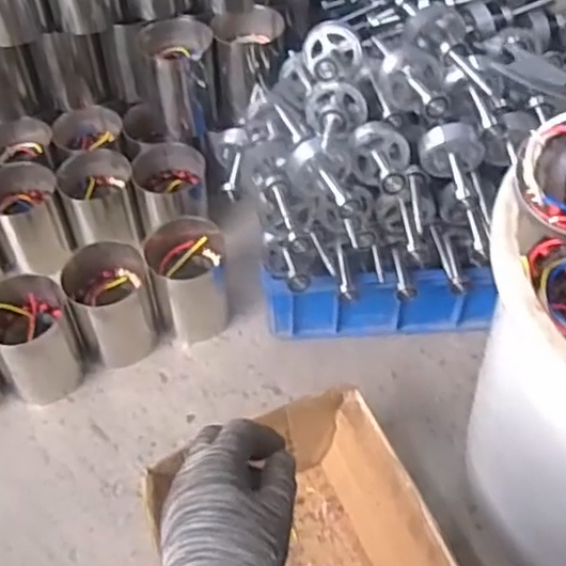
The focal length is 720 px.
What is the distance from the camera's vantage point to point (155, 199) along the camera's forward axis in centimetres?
116.4

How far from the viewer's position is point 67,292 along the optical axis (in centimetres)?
102.0

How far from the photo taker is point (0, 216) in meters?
1.11

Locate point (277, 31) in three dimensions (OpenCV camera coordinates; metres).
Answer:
(-0.010, -0.418, 1.155)

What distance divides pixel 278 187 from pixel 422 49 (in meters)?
0.25

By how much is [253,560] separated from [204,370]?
0.63 metres

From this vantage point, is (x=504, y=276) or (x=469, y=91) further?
(x=469, y=91)

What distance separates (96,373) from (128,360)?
5.2 cm

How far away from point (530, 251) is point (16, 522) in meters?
0.72

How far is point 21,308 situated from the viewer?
40.70 inches

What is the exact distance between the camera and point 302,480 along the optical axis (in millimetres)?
985

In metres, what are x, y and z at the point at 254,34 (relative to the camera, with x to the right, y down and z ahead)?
(-0.048, -0.419, 1.172)

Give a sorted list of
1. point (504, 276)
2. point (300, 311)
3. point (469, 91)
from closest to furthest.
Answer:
point (504, 276) < point (469, 91) < point (300, 311)

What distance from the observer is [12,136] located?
48.35 inches

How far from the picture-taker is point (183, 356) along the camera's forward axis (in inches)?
43.82

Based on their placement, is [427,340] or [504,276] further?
[427,340]

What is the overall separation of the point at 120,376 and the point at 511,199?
0.66m

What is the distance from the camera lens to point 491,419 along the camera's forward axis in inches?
32.72

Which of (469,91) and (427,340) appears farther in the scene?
(427,340)

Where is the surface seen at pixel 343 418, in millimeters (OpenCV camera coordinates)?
(74, 165, 941)

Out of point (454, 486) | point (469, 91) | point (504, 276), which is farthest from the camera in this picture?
point (454, 486)

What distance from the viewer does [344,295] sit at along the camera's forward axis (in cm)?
99.4

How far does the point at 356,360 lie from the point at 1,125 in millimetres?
720
